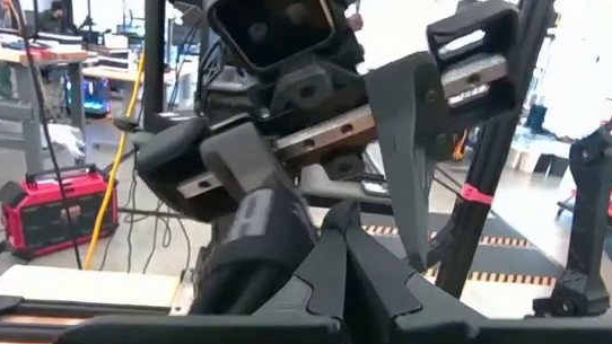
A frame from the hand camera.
Query: I need to know if pixel x=512, y=291 is closer than 3000 mm to the camera. Yes or no?
Result: Yes.
Query: What's the camera's distance to pixel x=81, y=231 (millimetres)?
Result: From the lens, pixel x=81, y=231 is about 2064 mm away.
Query: What distance is pixel x=253, y=170 from the camera at (millimetres)?
Result: As far as I can tell, pixel x=253, y=170 is 168 mm from the camera.
Query: Camera-to-pixel x=382, y=262 range (millimetres)?
Result: The camera sees pixel x=382, y=262 at a depth of 78 mm.
Query: How far does pixel x=409, y=186 lie from the point of view of this shot (millimetres)?
Result: Along the camera's viewing axis, pixel x=409, y=186 is 146 mm out.
